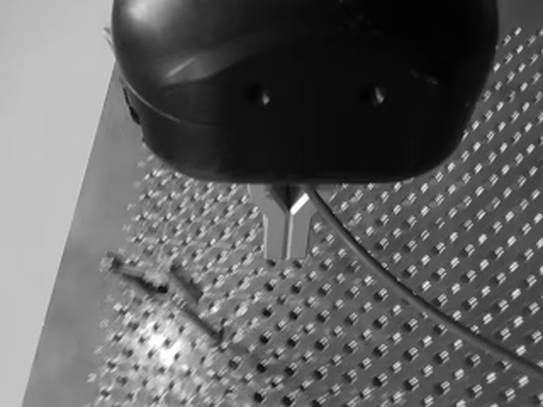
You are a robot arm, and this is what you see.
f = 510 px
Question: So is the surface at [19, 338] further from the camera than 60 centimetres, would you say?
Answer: no

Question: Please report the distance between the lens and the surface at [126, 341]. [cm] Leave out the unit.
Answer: 38.0

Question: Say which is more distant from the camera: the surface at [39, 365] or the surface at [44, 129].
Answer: surface at [44, 129]

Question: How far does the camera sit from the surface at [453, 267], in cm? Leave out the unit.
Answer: 38.1

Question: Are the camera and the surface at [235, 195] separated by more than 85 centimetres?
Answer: no

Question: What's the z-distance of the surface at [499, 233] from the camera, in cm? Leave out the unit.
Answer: 38.7

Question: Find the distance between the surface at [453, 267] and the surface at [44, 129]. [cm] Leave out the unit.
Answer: 38.3

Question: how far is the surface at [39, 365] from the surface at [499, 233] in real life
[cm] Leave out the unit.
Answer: 35.6

